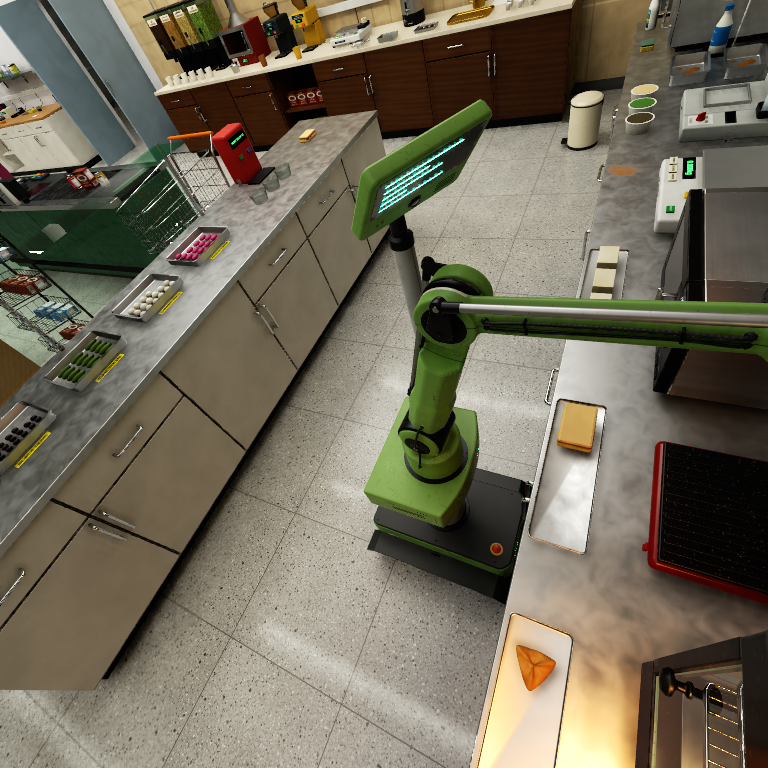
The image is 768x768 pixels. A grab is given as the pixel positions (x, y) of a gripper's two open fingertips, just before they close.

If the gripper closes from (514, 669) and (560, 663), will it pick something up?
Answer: Yes

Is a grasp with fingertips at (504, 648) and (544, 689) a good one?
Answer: No

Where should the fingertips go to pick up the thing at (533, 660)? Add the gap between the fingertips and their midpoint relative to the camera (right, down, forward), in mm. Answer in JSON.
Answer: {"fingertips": [[514, 640], [551, 682]], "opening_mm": 89, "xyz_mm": [291, 544, 787]}

